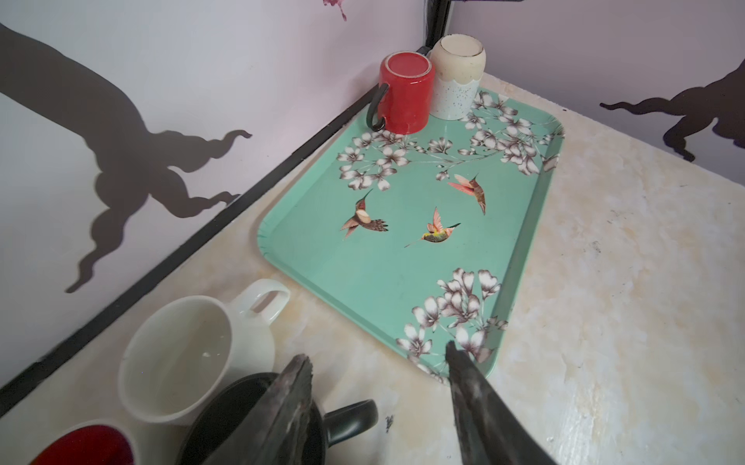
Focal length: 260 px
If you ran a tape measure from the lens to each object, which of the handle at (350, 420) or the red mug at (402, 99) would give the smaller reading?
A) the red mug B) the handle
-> B
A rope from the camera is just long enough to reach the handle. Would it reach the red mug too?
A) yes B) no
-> B
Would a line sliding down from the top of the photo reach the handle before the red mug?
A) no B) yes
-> A
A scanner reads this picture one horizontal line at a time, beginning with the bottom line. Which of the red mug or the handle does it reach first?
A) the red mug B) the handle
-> B
